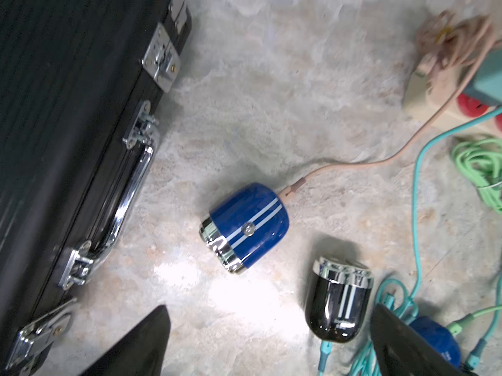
- Gust hitting the black case at (54, 130) on its centre-facing side: would it move right or left in the photo?
= left
- If you push the power strip at (420, 89) toward the centre of the photo, on which side of it are you, left or right?
= right
